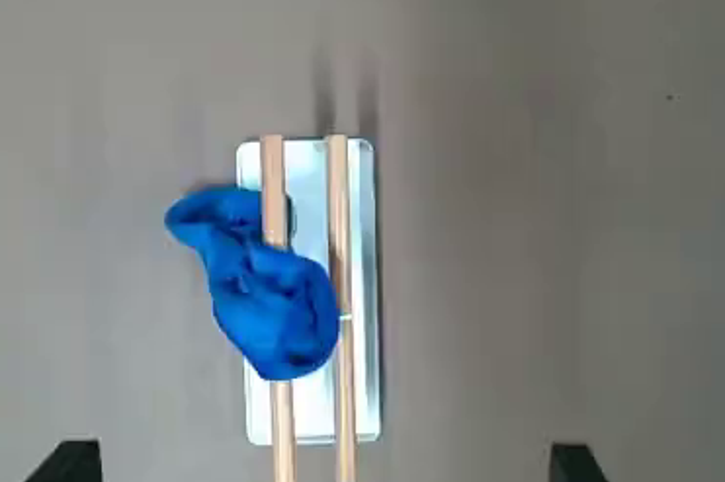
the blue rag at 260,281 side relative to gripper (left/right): left
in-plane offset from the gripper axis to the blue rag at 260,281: 63 millimetres left / 31 millimetres down
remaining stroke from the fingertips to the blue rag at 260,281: 300 millimetres
